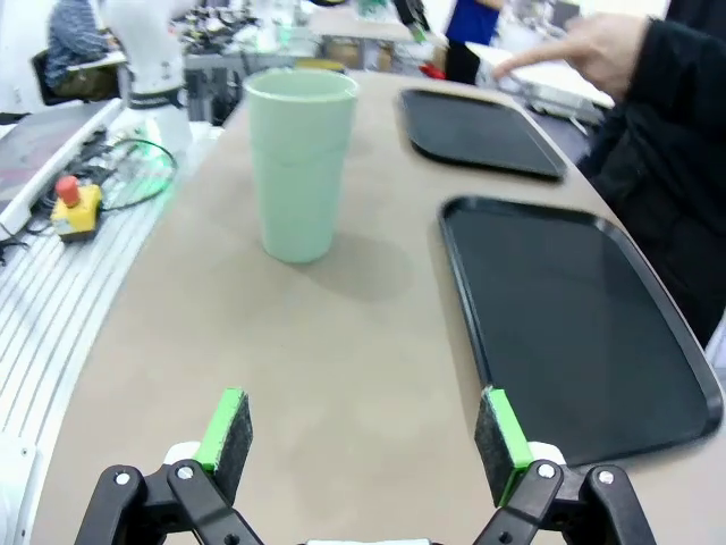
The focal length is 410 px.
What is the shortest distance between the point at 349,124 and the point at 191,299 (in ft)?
0.65

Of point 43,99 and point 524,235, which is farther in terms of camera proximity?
point 43,99

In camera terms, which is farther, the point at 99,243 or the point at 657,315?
the point at 99,243

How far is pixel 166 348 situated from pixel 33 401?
0.881 ft

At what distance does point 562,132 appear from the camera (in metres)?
3.50

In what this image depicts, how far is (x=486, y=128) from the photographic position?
0.70m

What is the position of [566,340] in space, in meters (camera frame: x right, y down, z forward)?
(0.181, 0.052, 0.334)

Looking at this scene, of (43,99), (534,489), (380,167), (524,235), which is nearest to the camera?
(534,489)

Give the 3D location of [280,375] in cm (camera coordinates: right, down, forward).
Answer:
(-6.1, 6.8, 29.2)

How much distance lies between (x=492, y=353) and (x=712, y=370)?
25.8 centimetres

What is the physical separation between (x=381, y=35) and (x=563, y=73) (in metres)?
0.81

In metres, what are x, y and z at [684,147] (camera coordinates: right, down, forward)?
(0.441, -0.186, 0.417)

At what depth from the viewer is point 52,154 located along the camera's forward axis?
0.68 metres

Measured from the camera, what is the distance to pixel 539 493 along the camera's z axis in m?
0.08

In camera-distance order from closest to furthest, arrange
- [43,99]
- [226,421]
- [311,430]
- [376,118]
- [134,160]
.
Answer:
[226,421]
[311,430]
[376,118]
[134,160]
[43,99]

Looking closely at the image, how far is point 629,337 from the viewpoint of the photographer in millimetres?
342

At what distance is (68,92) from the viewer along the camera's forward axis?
1.74 metres

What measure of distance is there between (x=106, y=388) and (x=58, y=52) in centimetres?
248.1

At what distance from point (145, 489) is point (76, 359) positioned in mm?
459

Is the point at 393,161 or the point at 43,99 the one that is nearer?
the point at 393,161

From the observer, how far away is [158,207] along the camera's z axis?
2.164 feet

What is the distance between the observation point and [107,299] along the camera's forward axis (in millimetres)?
496

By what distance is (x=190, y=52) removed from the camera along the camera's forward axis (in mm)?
1588
